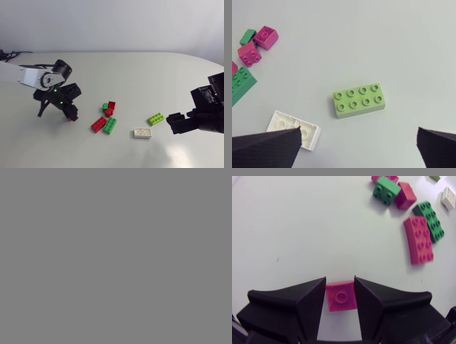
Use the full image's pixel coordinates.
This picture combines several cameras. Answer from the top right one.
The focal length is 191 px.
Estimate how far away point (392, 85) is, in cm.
26.8
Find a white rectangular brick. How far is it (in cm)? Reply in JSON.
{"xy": [281, 121], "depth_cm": 22.2}
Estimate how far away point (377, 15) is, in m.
0.33
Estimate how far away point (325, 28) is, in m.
0.32
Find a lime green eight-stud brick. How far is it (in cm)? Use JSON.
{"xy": [362, 100], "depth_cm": 23.7}
